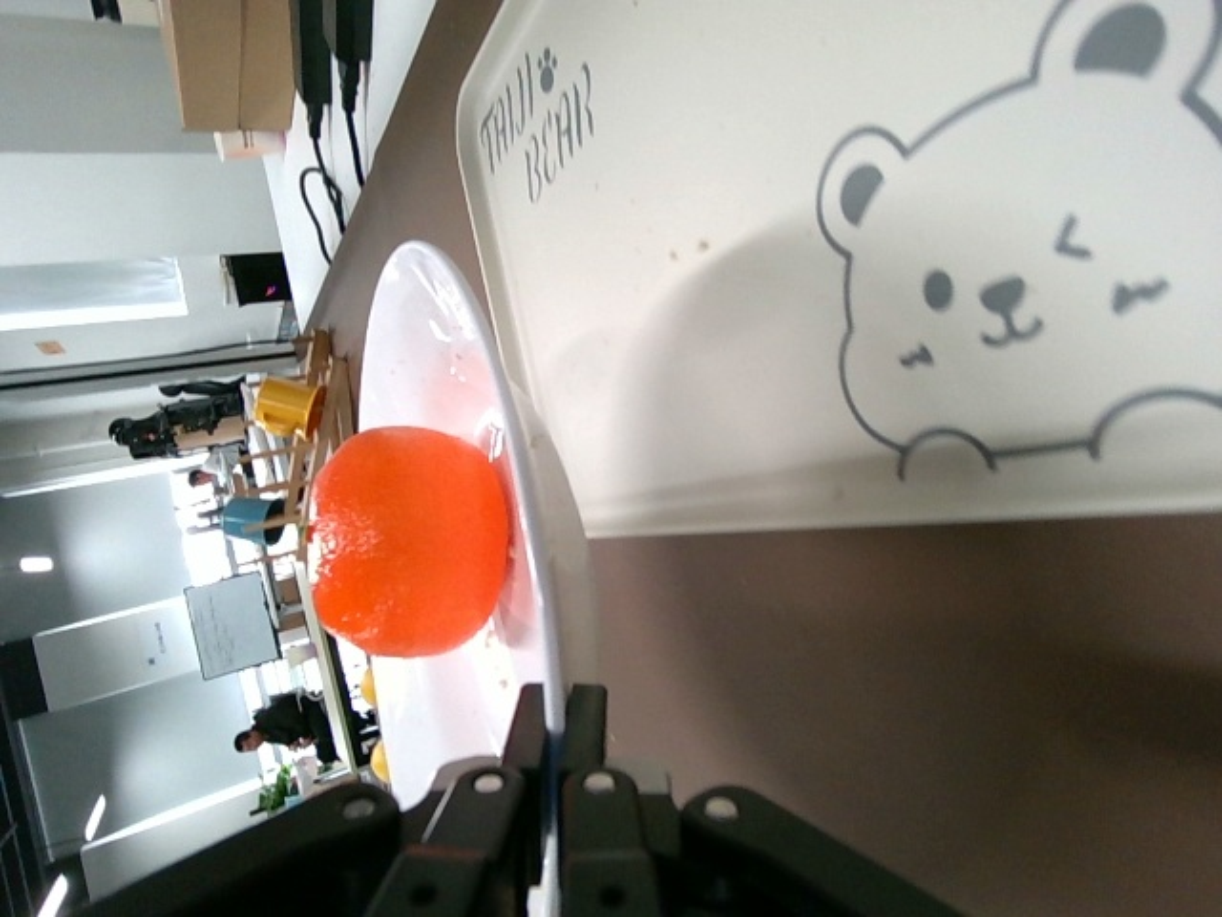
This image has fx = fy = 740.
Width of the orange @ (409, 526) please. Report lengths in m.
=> Close to 0.053 m.
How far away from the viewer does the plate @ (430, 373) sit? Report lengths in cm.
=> 24.2 cm from the camera.
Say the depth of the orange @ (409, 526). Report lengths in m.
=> 0.200 m, roughly.
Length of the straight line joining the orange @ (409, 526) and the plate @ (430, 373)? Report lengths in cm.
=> I get 6.3 cm.
